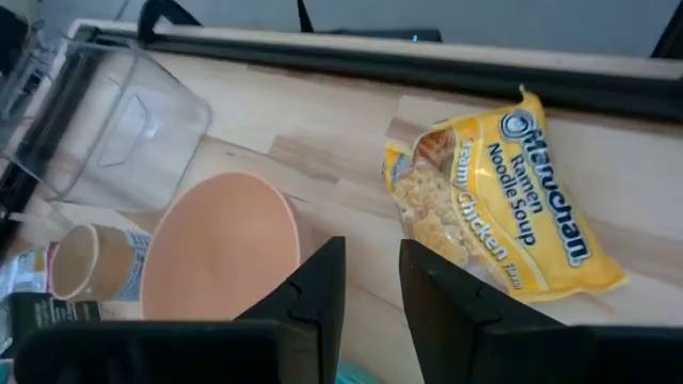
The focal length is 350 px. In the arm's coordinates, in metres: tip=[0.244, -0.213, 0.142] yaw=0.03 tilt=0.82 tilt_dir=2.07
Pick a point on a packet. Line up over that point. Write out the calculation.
Packet: pixel (510, 223)
Where the gripper would land: (455, 288)
Error right in the picture ~ 0.041 m
Error up in the picture ~ 0.032 m
Picture right, in the arm's axes = (cos(yaw), sin(yaw)) = (cos(0.03), sin(0.03)) = (1.000, 0.030)
Picture up, in the arm's axes = (-sin(yaw), cos(yaw)) = (-0.030, 1.000)
Move = error right * picture right + error up * picture up = 0.041 * (1.000, 0.030) + 0.032 * (-0.030, 1.000) = (0.040, 0.033) m
Goal = tip + move = (0.244, -0.213) + (0.040, 0.033) = (0.284, -0.180) m
Distance to move = sqrt(0.040**2 + 0.033**2) = 0.052 m
Lined up already (within 0.02 m)? 0.052 >= 0.02, so no
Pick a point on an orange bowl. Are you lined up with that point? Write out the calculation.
Orange bowl: pixel (228, 249)
Where the gripper would land: (455, 288)
Error right in the picture ~ -0.191 m
Error up in the picture ~ 0.040 m
Picture right, in the arm's axes = (cos(yaw), sin(yaw)) = (cos(0.03), sin(0.03)) = (1.000, 0.030)
Picture up, in the arm's axes = (-sin(yaw), cos(yaw)) = (-0.030, 1.000)
Move = error right * picture right + error up * picture up = -0.191 * (1.000, 0.030) + 0.040 * (-0.030, 1.000) = (-0.192, 0.034) m
Goal = tip + move = (0.244, -0.213) + (-0.192, 0.034) = (0.052, -0.179) m
Distance to move = sqrt((-0.192)**2 + 0.034**2) = 0.195 m
Lined up (within 0.02 m)? 0.195 >= 0.02, so no
